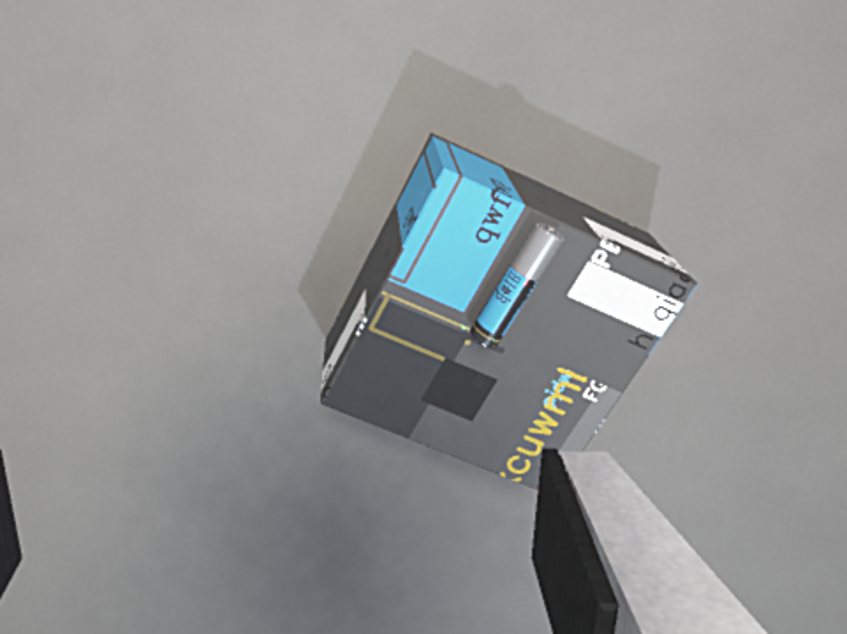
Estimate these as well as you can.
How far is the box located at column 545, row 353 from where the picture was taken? 273 millimeters
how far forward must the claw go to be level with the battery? 155 millimeters
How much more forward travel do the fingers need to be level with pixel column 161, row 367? 216 millimeters
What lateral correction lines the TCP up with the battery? 62 millimeters to the right
